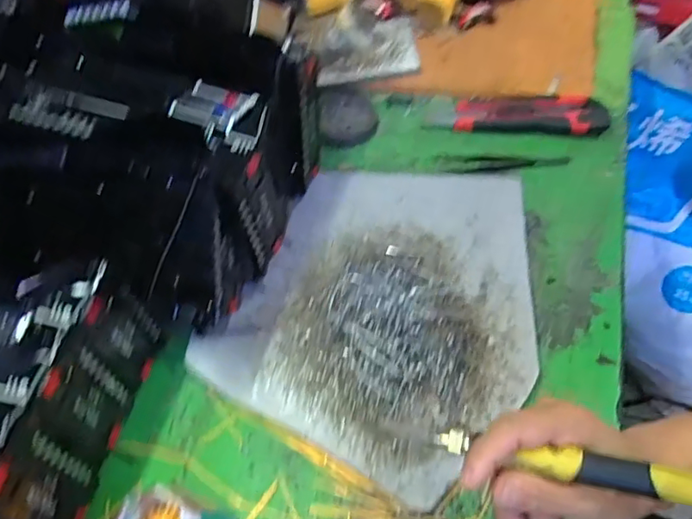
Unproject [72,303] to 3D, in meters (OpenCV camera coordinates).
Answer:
(-0.158, 0.026, 0.326)

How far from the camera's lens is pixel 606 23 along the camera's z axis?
0.620 m

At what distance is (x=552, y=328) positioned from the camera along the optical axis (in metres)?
0.421

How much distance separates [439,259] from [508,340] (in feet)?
0.287

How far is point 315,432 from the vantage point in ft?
1.234

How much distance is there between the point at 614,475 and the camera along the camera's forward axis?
27.6 centimetres

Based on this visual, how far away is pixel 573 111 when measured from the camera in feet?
1.745

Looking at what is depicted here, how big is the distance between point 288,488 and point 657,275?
84.0 centimetres

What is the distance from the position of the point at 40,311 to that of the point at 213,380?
0.418 ft

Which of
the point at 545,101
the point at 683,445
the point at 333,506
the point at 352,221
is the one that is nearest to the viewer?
the point at 683,445

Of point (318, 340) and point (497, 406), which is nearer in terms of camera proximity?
point (497, 406)

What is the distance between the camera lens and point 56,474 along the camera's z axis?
31.5 cm

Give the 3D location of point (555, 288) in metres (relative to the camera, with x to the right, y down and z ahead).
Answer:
(0.166, 0.023, 0.442)

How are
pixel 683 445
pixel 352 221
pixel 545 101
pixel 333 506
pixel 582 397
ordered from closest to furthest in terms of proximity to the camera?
pixel 683 445 < pixel 333 506 < pixel 582 397 < pixel 352 221 < pixel 545 101

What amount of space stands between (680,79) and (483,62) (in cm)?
34.8

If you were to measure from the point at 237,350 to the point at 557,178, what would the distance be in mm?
318

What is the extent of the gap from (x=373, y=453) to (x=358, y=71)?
383 millimetres

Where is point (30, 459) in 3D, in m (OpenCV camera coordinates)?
(-0.168, 0.106, 0.295)

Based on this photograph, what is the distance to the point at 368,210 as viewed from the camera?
485mm

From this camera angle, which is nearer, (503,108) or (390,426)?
(390,426)

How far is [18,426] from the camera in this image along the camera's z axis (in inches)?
11.40

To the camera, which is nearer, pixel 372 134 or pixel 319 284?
pixel 319 284

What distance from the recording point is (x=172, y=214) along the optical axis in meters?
0.425
